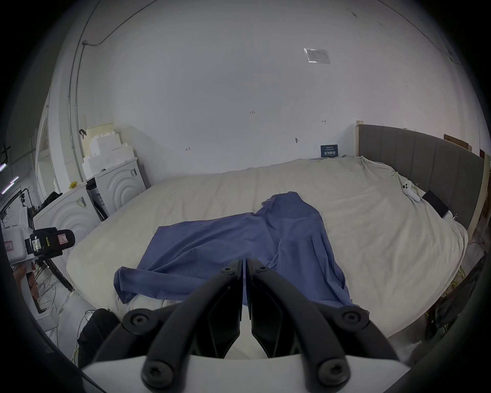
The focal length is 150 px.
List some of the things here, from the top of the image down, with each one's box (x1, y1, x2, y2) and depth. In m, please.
dark blue box: [321, 145, 338, 158]; 1.145 m
blue shirt: [114, 192, 353, 307]; 0.410 m

